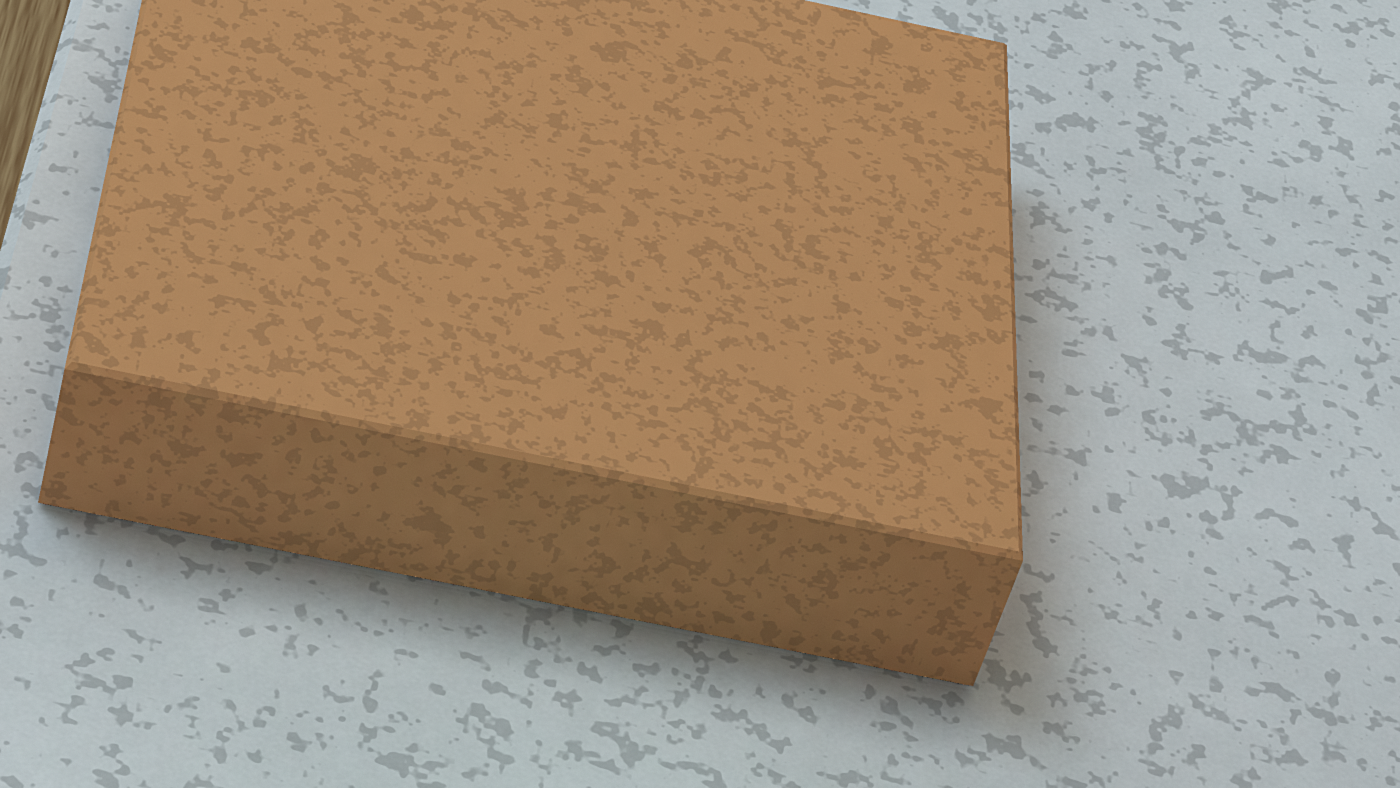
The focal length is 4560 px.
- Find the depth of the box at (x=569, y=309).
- 0.624 m
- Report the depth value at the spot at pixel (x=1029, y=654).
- 0.633 m
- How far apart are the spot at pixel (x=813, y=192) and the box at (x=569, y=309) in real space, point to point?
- 0.050 m
